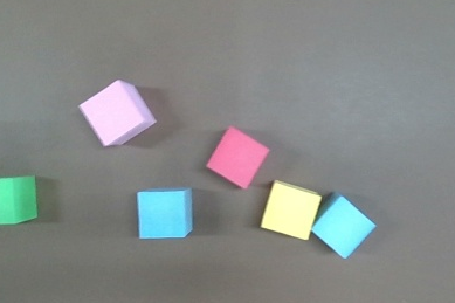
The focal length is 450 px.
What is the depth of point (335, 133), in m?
0.627
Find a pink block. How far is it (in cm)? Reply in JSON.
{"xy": [117, 112], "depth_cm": 56.6}
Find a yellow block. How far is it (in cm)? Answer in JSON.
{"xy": [291, 209], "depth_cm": 58.6}
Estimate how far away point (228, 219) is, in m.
0.644
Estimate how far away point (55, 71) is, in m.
0.621
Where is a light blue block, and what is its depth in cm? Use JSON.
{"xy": [343, 227], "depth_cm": 58.2}
